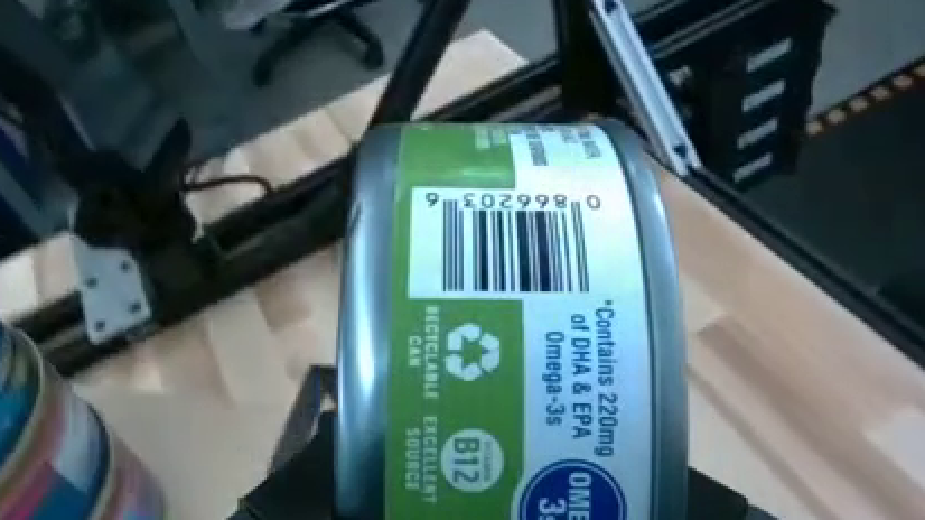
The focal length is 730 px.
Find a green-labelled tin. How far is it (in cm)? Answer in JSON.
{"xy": [516, 409], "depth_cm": 6.4}
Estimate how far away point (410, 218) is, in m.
0.07
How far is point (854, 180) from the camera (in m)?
1.52
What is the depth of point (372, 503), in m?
0.07
